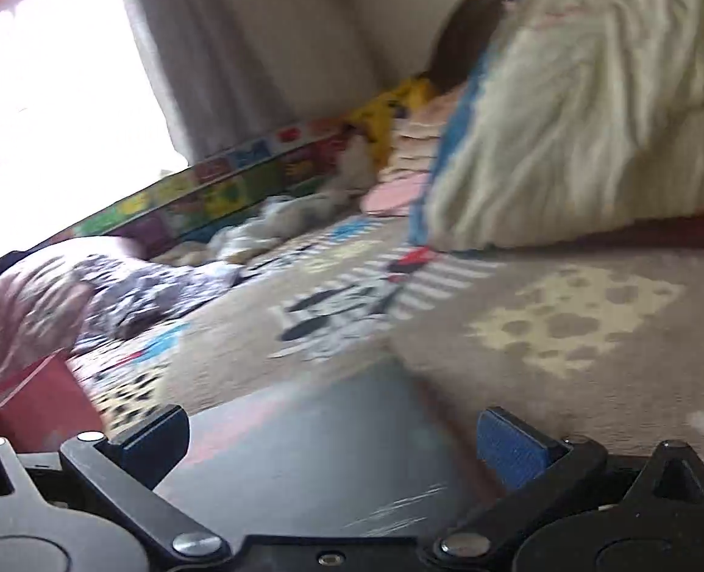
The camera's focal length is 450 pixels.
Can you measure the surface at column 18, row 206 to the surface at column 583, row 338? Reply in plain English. approx 2.08 metres
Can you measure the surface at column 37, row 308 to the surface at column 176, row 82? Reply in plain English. approx 1.03 metres
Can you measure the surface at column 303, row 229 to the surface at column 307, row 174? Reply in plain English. approx 0.48 metres
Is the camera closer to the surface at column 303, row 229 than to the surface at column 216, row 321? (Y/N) N
